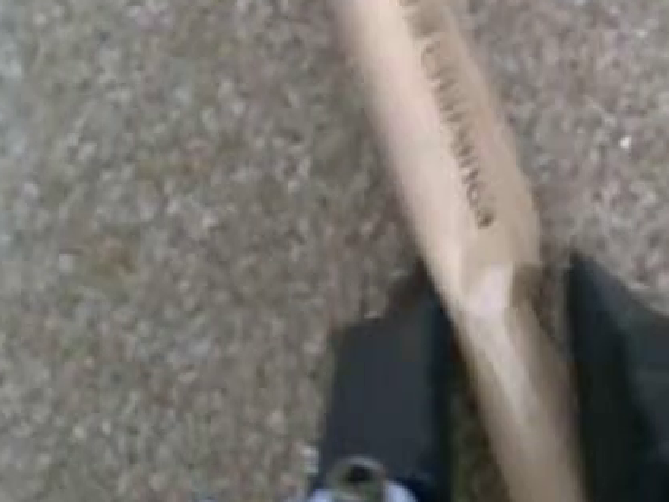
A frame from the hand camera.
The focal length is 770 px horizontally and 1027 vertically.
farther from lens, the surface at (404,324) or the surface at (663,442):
surface at (404,324)
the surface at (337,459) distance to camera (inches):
3
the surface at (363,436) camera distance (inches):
4
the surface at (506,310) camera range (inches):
4
